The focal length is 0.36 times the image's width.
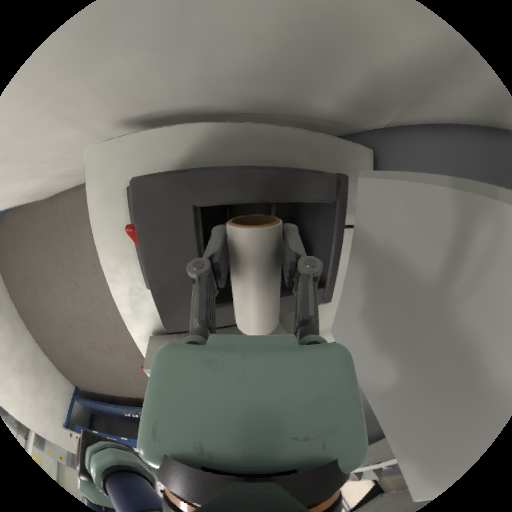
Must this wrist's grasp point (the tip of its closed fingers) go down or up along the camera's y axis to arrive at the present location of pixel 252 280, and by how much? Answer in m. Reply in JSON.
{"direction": "down", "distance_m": 0.023}

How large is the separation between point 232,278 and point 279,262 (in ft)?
0.124

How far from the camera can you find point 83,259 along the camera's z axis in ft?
3.131

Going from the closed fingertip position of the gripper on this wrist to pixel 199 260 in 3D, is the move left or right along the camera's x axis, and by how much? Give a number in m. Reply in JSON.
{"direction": "left", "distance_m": 0.033}

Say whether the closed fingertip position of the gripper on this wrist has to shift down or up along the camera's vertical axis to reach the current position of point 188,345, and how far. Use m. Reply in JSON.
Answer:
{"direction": "down", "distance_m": 0.037}

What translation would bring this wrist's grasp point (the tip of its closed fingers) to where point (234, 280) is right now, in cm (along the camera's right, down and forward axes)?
(-1.5, 2.5, -0.1)

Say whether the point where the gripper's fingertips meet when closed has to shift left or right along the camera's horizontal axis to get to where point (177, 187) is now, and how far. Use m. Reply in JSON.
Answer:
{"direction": "left", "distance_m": 0.075}

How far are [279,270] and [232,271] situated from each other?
0.035 meters

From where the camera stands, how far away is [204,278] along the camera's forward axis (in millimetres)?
96

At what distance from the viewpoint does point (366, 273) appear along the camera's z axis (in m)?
0.141

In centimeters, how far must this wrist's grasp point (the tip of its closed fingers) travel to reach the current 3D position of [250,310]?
4.8

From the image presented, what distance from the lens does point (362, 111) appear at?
0.247 metres

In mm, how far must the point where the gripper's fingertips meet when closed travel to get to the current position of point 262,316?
54

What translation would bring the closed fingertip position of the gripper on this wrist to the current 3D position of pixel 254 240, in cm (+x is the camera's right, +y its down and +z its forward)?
(0.0, -0.3, -2.2)

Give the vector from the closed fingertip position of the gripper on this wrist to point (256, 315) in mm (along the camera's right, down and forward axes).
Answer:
(1, 53, 1)

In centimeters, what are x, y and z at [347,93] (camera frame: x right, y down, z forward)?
(15.6, -27.7, 19.3)

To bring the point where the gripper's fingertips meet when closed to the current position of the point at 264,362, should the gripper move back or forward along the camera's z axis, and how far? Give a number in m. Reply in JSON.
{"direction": "back", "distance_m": 0.088}

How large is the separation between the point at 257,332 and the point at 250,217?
97 millimetres

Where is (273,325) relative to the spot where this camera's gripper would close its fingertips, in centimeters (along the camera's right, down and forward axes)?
(1.6, 6.7, 1.4)

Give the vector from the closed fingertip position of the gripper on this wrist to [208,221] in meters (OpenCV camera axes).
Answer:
(-0.081, -0.053, 0.164)
